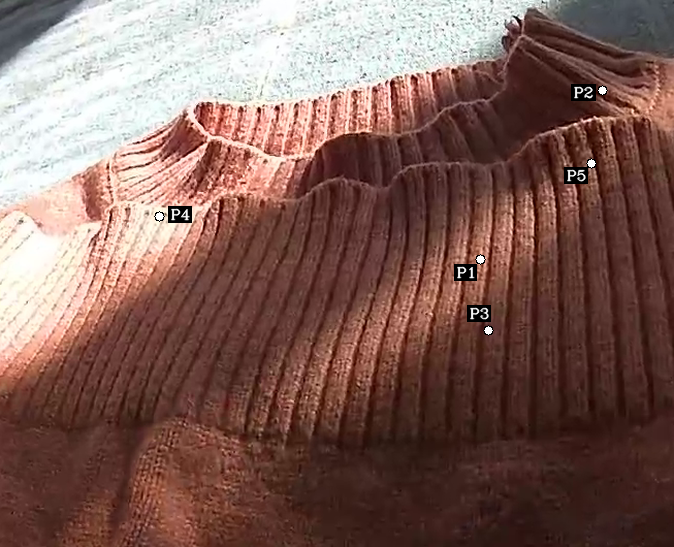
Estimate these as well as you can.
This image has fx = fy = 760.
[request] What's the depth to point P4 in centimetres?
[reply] about 25.1cm
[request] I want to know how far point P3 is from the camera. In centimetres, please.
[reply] about 16.8cm
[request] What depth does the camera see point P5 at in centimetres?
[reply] about 18.9cm
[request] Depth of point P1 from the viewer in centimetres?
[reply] about 18.5cm
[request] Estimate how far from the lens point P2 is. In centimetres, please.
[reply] about 21.0cm
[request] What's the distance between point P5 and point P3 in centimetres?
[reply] about 5.6cm
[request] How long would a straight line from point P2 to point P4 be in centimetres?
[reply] about 14.7cm
